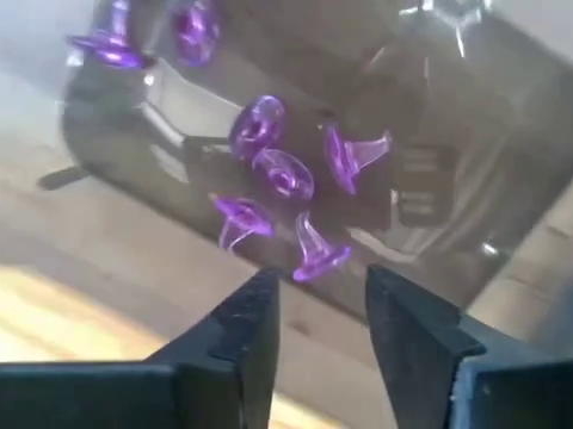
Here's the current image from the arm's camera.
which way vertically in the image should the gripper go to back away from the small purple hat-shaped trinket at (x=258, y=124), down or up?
down
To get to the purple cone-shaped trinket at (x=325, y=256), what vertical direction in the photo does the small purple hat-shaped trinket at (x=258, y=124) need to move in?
down
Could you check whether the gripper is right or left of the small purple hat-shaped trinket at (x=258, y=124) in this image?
right
